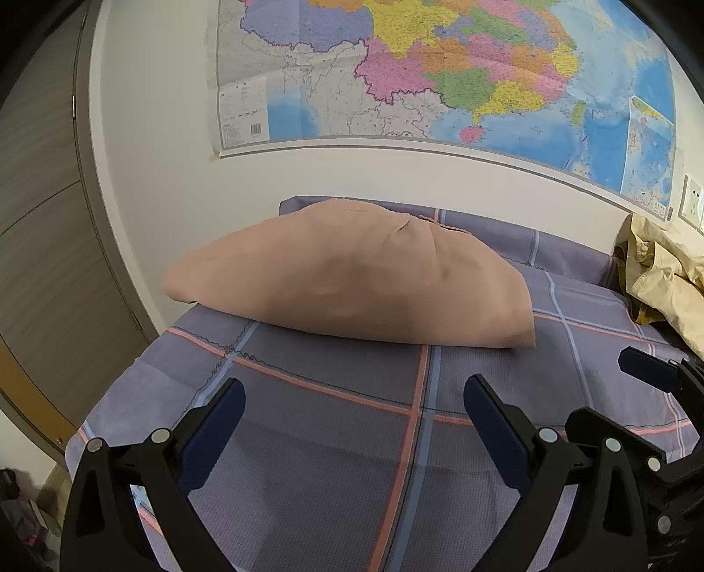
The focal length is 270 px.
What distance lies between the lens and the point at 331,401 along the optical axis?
20.1 centimetres

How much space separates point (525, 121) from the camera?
0.850ft

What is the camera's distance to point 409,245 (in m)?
0.287

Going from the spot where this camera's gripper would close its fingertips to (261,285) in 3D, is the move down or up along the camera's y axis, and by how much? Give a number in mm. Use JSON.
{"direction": "up", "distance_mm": 52}

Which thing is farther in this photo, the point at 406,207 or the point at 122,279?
the point at 122,279

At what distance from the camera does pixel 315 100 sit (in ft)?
1.151

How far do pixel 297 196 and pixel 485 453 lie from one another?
481mm

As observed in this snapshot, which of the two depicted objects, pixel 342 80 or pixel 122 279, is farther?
pixel 122 279

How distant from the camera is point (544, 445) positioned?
65 mm

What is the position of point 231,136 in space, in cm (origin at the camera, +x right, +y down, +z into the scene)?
(-25.0, -33.9, 44.0)

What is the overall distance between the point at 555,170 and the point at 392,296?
0.325 meters

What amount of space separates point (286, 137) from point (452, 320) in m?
0.416

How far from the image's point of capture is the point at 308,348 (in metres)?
0.247

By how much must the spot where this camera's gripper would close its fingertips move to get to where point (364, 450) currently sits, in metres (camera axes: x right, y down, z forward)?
(0.008, 0.068, 0.037)

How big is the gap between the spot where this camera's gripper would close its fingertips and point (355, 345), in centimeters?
11.6

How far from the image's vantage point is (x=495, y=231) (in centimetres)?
36.6

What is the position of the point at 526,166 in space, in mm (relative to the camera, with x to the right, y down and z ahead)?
(251, -197, 300)

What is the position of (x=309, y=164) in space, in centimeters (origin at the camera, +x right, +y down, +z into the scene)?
(-7.8, -24.2, 43.0)

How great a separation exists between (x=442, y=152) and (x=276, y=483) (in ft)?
1.423

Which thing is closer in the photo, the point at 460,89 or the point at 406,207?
the point at 460,89

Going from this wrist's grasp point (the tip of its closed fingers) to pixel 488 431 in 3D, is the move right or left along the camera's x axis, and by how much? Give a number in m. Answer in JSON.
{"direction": "right", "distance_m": 0.057}

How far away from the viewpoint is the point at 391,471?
6.05 inches

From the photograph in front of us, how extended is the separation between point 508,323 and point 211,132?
0.632 meters

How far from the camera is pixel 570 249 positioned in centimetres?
32.5

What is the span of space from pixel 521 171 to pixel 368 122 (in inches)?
9.53

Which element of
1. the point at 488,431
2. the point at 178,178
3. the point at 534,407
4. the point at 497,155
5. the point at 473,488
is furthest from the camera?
the point at 178,178

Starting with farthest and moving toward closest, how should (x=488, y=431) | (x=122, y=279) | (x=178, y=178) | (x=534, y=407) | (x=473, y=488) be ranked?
(x=122, y=279) → (x=178, y=178) → (x=534, y=407) → (x=473, y=488) → (x=488, y=431)
